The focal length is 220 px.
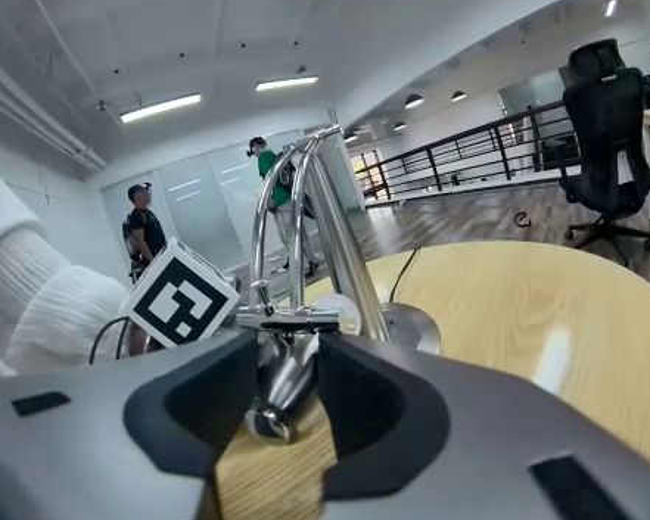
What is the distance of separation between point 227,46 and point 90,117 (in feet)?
9.042

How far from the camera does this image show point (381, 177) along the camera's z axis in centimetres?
511.4

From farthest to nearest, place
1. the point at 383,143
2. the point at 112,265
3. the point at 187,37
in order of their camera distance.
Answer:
the point at 383,143 → the point at 112,265 → the point at 187,37

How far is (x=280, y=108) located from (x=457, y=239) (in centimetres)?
441.0

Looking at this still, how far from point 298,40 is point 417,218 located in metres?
3.926

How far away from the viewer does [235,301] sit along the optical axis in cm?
17.3

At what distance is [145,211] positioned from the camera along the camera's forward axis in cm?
197.7

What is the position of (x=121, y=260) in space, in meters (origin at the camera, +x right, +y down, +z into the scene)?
(-3.757, 0.140, 3.167)

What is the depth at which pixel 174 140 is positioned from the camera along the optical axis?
10.832 feet

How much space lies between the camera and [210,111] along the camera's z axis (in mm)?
3498

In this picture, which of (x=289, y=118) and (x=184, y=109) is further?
(x=289, y=118)

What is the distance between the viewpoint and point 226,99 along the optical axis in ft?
11.804

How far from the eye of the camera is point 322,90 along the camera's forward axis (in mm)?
4572

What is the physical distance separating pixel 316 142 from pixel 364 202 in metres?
5.441

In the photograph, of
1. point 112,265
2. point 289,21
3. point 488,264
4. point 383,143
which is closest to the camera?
point 488,264

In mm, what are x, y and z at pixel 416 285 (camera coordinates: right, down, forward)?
(154, 44, 376)

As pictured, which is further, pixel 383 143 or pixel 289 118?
pixel 383 143

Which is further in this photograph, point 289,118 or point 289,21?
point 289,118

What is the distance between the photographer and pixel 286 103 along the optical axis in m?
4.235

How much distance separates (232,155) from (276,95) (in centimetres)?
181.6

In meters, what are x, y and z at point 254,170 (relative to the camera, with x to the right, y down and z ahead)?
(-1.417, -1.824, 4.130)

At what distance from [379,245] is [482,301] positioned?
2.565 metres

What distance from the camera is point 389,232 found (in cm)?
314.5
